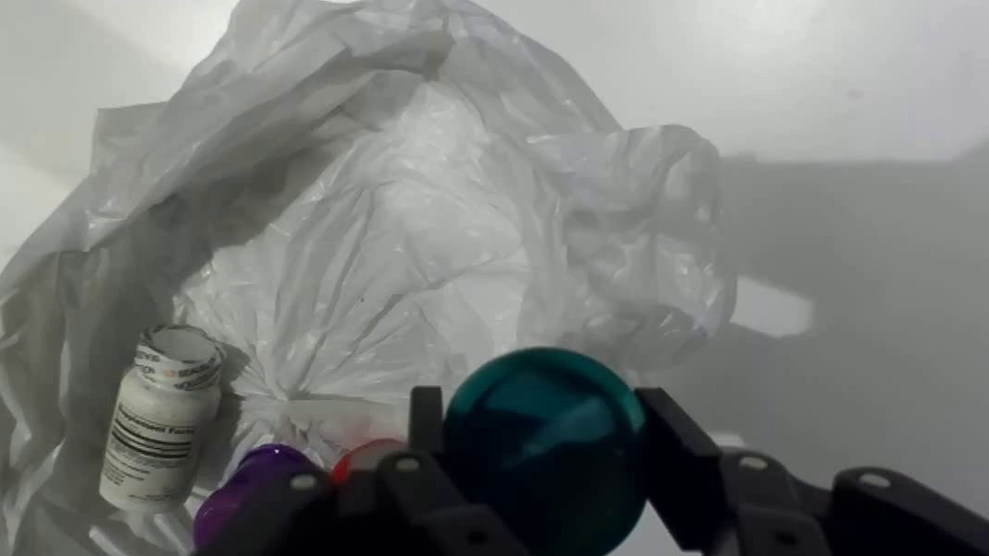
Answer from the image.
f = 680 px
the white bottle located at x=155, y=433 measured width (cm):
4.2
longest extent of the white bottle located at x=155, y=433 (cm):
9.1
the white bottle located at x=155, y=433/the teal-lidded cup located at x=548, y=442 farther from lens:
white bottle
